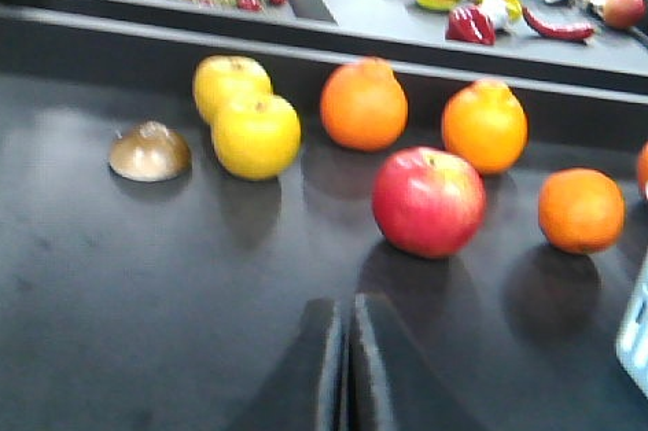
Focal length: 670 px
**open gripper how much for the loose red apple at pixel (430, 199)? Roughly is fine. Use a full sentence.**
The real-world width of the loose red apple at pixel (430, 199) is close to 0.10 meters.

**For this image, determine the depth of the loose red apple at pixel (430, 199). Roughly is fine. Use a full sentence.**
Seen from the camera, the loose red apple at pixel (430, 199) lies at a depth of 0.55 meters.

